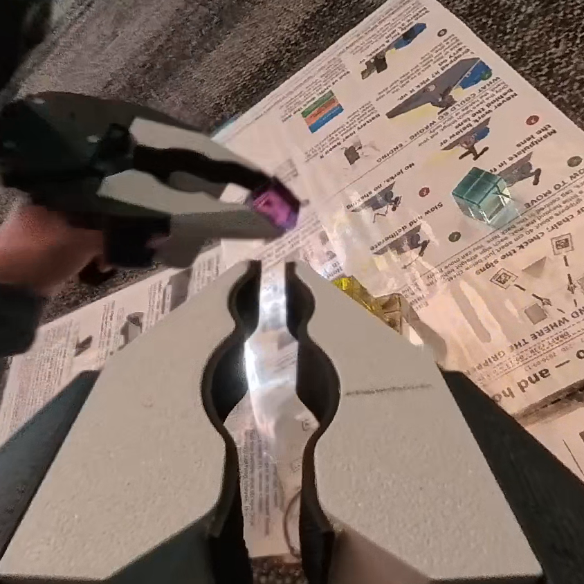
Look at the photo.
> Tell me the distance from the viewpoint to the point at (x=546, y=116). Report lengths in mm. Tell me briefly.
Looks like 406 mm.
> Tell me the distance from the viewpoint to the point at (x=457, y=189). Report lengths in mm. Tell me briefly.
Looks like 388 mm.
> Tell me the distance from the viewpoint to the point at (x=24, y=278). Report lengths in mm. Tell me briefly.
Looks like 332 mm.
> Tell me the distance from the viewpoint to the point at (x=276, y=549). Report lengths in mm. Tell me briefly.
Looks like 352 mm.
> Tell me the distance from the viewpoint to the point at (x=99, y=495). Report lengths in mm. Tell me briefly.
Looks like 72 mm.
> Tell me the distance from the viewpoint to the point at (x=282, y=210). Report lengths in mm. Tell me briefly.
Looks like 322 mm.
